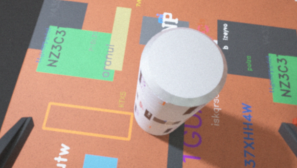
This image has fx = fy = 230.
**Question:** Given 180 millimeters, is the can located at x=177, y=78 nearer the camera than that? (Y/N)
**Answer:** Y

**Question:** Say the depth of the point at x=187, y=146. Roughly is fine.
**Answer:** Around 256 millimeters

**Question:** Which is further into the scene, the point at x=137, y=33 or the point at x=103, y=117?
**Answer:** The point at x=137, y=33

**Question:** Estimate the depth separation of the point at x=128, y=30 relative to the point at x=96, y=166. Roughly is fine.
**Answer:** Around 57 millimeters

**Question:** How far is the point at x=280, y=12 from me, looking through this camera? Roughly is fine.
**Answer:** Around 328 millimeters

